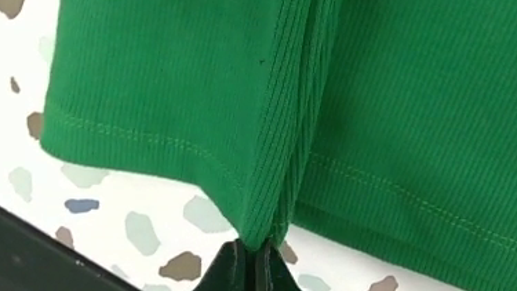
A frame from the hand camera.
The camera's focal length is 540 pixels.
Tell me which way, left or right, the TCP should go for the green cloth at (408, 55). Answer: Right.
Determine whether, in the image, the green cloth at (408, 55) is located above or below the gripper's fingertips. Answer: Above.
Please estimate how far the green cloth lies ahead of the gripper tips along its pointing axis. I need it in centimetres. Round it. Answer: 4 centimeters.
